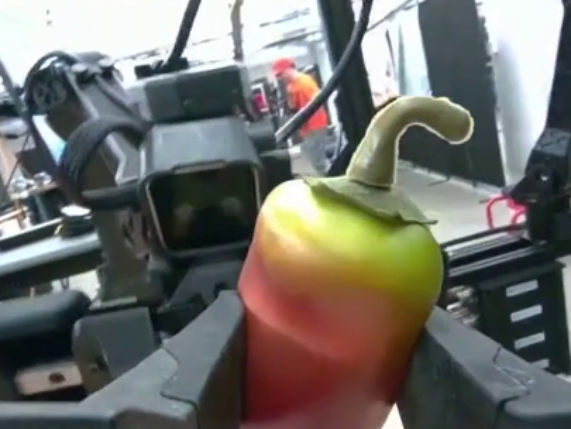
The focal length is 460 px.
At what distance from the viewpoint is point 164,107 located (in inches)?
8.81

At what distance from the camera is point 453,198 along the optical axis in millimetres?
4163

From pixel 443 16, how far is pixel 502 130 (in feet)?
3.55

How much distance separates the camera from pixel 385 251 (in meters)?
0.08

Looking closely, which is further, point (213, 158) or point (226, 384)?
point (213, 158)

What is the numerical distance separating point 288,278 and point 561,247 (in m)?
0.68

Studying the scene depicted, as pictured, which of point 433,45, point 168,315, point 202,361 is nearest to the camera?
point 202,361

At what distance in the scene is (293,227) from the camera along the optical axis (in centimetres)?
8.7

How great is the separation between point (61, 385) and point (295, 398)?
12.4 cm

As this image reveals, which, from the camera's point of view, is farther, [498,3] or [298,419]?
[498,3]

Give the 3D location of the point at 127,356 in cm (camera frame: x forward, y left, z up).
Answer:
(15.9, 5.6, -5.0)

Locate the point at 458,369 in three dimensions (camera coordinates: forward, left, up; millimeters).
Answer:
(68, -26, -23)

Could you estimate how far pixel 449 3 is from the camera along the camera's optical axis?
381.4cm

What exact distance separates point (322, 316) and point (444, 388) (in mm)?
24

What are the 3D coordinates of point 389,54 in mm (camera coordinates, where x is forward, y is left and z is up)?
(4642, -1041, 1600)

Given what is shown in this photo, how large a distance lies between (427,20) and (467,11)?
0.42 metres

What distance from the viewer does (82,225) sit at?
103.9 cm

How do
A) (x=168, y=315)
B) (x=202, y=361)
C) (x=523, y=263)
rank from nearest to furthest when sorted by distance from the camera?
(x=202, y=361) < (x=168, y=315) < (x=523, y=263)

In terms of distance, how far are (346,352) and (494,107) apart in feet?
13.62

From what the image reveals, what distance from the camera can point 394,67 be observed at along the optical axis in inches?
181.79

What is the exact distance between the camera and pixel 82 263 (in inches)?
37.17

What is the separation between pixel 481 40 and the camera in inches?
144.64

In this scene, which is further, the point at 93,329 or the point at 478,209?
the point at 478,209
